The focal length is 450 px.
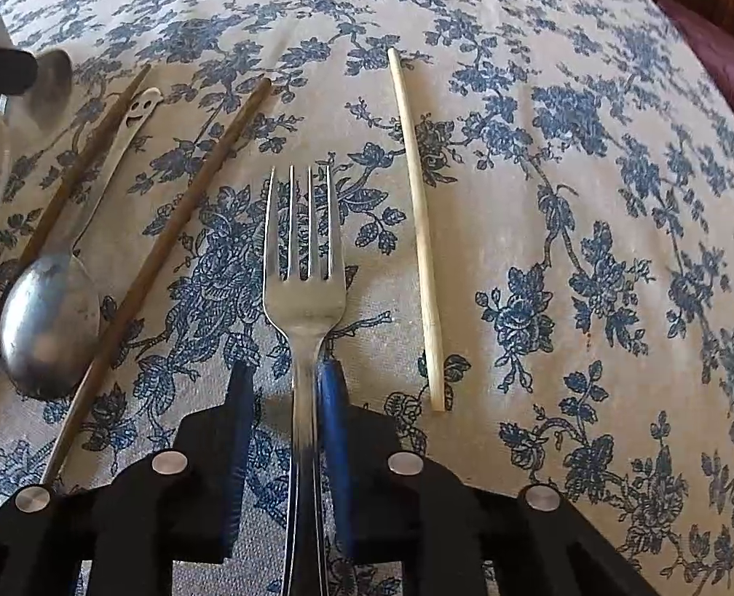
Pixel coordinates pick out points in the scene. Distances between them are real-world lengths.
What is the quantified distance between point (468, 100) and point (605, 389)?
0.153 m

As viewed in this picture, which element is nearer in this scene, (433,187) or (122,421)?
(122,421)

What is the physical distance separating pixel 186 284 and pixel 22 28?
0.326m

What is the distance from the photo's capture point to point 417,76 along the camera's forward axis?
21.7cm

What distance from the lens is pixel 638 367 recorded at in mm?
146

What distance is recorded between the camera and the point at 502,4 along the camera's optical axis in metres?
0.290

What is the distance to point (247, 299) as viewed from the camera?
0.143m

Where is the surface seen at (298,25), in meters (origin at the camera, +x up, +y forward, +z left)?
(0.168, 0.238, 0.036)

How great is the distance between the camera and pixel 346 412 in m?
0.098

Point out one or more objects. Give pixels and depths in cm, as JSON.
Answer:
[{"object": "spoon", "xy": [56, 308], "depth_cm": 11.9}, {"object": "pale chopstick", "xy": [421, 221], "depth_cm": 16.3}, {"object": "fork", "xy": [304, 287], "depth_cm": 14.7}]

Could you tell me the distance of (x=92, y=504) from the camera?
0.065 m

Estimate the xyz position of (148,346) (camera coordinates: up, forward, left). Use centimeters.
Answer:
(-1.6, 13.1, 6.9)

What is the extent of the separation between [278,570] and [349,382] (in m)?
0.060

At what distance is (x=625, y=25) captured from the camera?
12.59 inches

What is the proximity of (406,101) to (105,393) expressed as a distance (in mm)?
177

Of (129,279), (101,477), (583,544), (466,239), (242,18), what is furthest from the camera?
(242,18)

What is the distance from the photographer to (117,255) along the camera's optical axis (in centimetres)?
14.6

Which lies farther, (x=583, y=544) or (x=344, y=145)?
(x=344, y=145)
